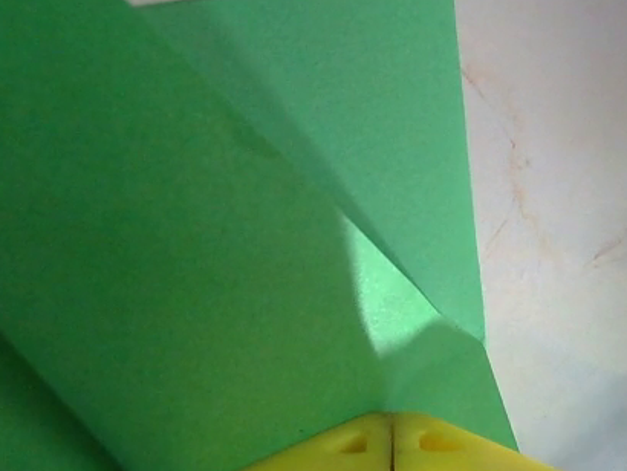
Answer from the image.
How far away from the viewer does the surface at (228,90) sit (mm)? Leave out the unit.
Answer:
67
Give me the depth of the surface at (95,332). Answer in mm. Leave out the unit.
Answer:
64
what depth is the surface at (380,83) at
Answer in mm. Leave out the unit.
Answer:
80
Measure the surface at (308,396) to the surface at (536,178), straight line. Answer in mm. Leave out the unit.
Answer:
60
